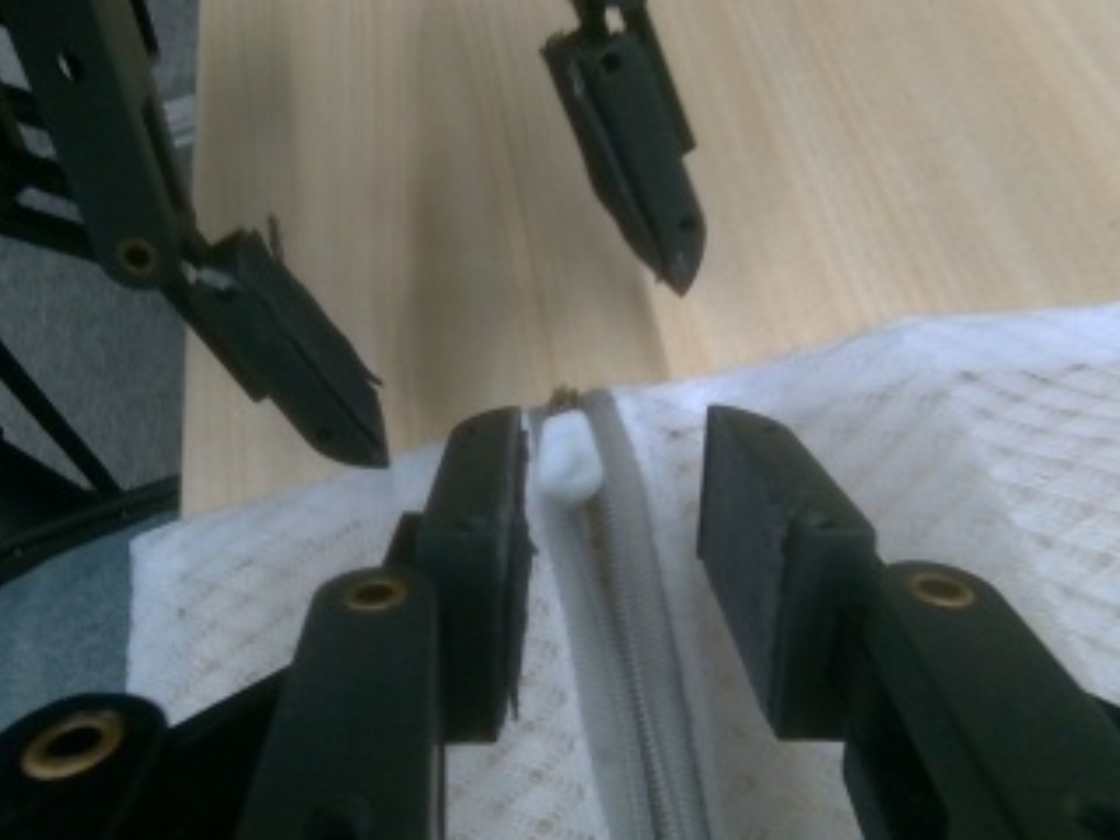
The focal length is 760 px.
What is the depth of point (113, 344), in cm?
111.8
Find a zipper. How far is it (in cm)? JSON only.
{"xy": [600, 540], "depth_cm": 13.2}
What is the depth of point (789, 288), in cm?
14.6
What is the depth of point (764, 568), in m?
0.074
